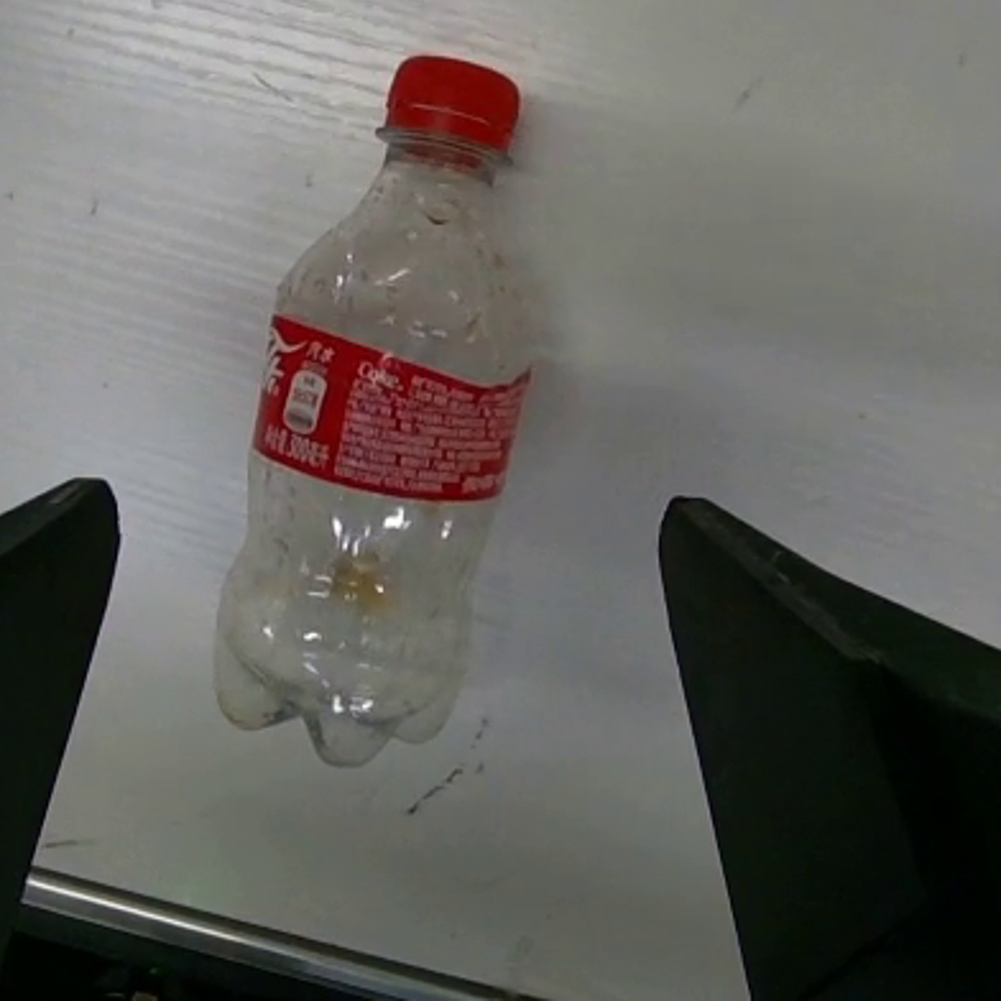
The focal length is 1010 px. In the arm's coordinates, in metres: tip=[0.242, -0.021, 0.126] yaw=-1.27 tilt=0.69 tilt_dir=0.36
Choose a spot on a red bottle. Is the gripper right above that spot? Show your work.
Red bottle: at (381, 445)
Spot straight below the gripper: (410, 420)
Gap right in the picture ≈ -0.006 m
Gap up in the picture ≈ -0.006 m
Picture right, in the arm's axes = (cos(yaw), sin(yaw)) = (cos(-1.27), sin(-1.27)) = (0.296, -0.955)
Picture up, in the arm's axes = (-sin(yaw), cos(yaw)) = (0.955, 0.296)
Move = gap right * picture right + gap up * picture up = -0.006 * (0.296, -0.955) + (-0.006) * (0.955, 0.296) = (-0.008, 0.004) m
New position = tip + move = (0.242, -0.021) + (-0.008, 0.004) = (0.234, -0.017) m
Distance to move = sqrt((-0.008)^2 + 0.004^2) = 0.009 m
Lined up (within 0.02 m)? 0.009 < 0.02, so yes
